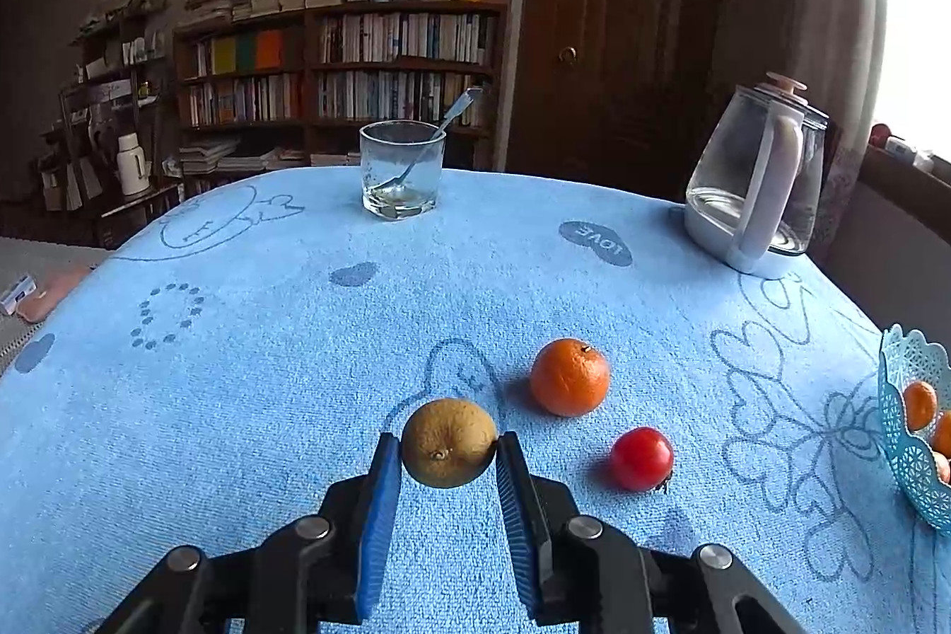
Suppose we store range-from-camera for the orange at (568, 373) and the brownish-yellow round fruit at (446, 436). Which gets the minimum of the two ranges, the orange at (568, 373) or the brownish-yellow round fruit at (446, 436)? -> the brownish-yellow round fruit
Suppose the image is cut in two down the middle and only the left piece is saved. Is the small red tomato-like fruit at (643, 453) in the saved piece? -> no
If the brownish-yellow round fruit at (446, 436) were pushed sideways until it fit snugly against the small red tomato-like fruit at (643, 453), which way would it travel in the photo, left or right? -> right
